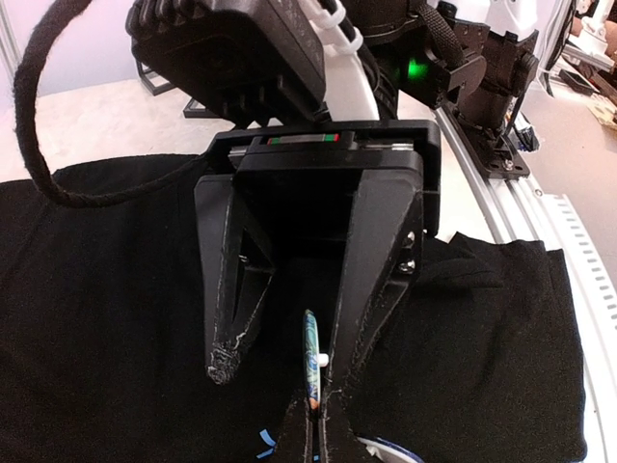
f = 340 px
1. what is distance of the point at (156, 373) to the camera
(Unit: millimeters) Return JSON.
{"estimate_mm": 193}
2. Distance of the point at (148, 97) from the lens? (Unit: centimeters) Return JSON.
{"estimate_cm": 40.8}
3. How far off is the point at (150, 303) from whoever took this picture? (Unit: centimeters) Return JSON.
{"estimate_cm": 22.3}
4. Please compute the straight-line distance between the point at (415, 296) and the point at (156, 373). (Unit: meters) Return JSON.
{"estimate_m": 0.186}
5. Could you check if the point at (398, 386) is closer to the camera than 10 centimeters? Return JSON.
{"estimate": false}
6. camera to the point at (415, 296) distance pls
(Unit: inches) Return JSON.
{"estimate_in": 9.3}
